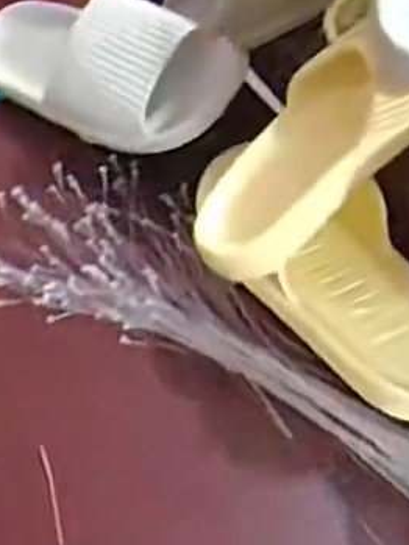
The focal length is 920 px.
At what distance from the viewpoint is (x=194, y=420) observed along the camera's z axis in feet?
1.892

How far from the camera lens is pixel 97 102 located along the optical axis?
718mm

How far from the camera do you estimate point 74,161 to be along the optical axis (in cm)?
77.0

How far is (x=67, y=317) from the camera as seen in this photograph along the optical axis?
64.5 centimetres

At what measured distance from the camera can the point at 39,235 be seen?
2.290 feet

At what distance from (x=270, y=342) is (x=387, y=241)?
110 millimetres

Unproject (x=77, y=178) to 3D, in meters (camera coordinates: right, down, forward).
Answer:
(-0.104, -0.076, 0.748)

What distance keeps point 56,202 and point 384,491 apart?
0.339 meters

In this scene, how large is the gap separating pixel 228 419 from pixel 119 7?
342mm

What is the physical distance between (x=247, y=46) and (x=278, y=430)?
1.038 ft

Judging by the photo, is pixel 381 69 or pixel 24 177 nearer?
pixel 381 69

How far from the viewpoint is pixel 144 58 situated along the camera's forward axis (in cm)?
70.6

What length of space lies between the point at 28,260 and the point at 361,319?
0.801 ft

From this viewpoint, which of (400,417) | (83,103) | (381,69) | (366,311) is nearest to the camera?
(381,69)

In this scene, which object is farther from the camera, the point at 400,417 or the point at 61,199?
the point at 61,199

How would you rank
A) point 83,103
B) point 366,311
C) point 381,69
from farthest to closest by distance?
point 83,103 → point 366,311 → point 381,69

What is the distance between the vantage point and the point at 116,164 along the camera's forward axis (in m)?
0.764

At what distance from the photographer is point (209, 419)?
574 mm

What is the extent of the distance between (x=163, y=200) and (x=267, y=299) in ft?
0.516

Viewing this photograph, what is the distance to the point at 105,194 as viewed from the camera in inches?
28.54

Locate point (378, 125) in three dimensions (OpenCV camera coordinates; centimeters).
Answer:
(10.4, -8.8, 55.0)

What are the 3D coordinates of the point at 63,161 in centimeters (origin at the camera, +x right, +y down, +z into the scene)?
(-11.9, -9.3, 77.0)

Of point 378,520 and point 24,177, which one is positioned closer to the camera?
point 378,520
